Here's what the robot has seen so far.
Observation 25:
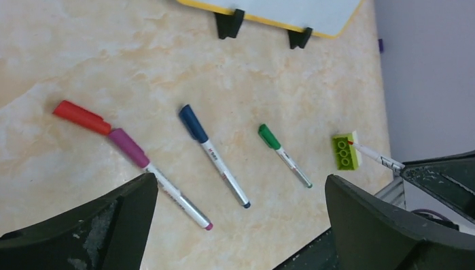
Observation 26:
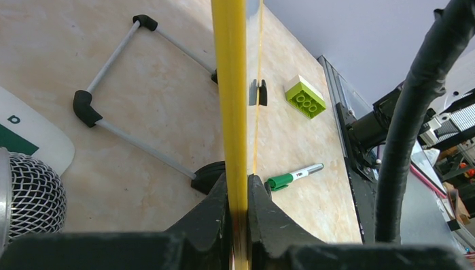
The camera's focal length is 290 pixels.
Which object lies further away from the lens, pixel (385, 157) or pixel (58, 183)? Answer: pixel (58, 183)
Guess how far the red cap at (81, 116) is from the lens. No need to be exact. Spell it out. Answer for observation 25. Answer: nine inches
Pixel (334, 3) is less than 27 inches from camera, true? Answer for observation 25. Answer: yes
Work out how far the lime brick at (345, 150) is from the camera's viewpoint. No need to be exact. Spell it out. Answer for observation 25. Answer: twenty inches
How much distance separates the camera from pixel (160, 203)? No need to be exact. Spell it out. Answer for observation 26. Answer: eight inches
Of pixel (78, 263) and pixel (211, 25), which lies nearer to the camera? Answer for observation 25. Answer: pixel (78, 263)
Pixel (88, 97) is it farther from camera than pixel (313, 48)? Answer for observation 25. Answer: no
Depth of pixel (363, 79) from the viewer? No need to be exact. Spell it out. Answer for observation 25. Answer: twenty-six inches
